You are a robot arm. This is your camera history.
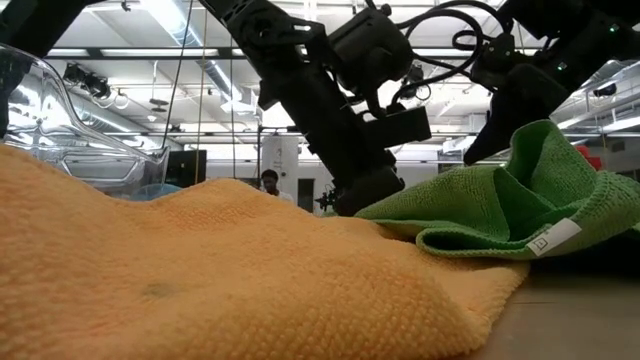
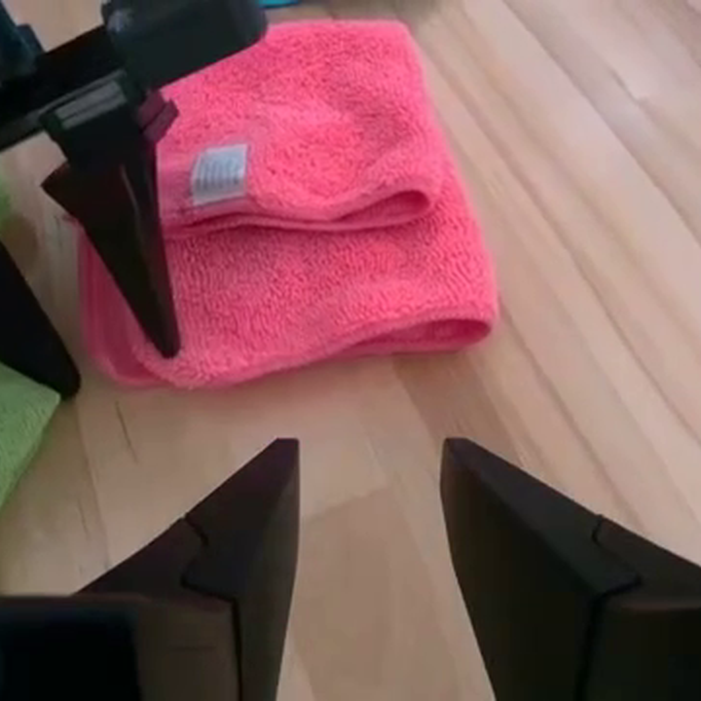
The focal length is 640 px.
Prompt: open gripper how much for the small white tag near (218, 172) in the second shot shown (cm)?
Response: 1.9 cm

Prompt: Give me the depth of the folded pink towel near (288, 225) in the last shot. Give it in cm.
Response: 23.6 cm

